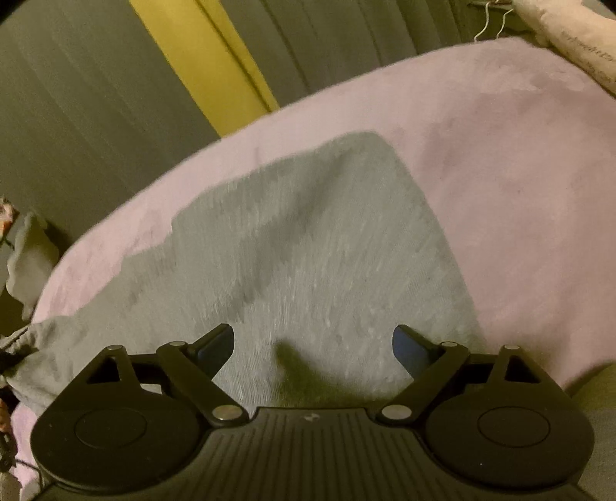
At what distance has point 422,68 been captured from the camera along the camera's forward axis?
41.8 centimetres

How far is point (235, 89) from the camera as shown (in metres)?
0.974

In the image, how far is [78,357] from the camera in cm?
31.8

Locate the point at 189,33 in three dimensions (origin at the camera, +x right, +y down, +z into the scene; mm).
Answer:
(-460, -878, 752)

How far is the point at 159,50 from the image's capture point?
0.769 metres

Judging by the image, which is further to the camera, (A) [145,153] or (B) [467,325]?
(A) [145,153]

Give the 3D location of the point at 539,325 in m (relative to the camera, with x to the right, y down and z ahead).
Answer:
(0.155, 0.041, 0.144)

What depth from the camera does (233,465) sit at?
4.1 centimetres

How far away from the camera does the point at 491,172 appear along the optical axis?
23.0 cm

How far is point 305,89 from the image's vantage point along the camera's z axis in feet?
3.465

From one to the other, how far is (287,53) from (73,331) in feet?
3.808

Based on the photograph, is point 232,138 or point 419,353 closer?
point 419,353

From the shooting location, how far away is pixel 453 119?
11.66 inches

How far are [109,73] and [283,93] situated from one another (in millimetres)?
780

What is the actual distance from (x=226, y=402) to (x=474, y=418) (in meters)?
0.059

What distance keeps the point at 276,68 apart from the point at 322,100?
0.711 metres

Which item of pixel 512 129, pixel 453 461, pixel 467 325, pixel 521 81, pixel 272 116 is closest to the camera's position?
pixel 453 461

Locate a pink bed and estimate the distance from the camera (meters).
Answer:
(520, 174), 0.214 meters
